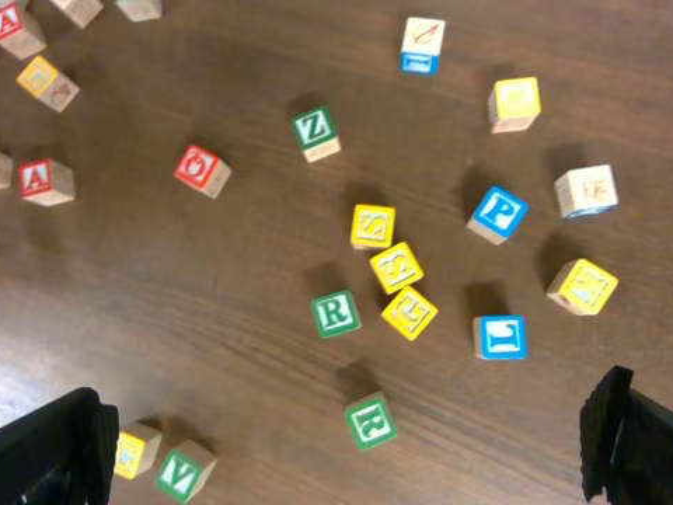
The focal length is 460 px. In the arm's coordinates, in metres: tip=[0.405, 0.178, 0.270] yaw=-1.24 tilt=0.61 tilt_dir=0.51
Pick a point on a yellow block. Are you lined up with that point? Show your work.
Yellow block: pixel (408, 313)
Where the gripper would land if lowered vertically: (368, 351)
Error right in the picture ≈ 0.031 m
Error up in the picture ≈ 0.029 m
Picture right, in the arm's axes = (cos(yaw), sin(yaw)) = (cos(-1.24), sin(-1.24)) = (0.325, -0.946)
Picture up, in the arm's axes = (-sin(yaw), cos(yaw)) = (0.946, 0.325)
Move = error right × picture right + error up × picture up = 0.031 × (0.325, -0.946) + 0.029 × (0.946, 0.325) = (0.038, -0.020) m
New position = tip + move = (0.405, 0.178) + (0.038, -0.020) = (0.443, 0.158) m
Distance to move = √(0.038² + (-0.020)²) = 0.043 m
Lined up (within 0.02 m)? 0.043 ≥ 0.02, so no
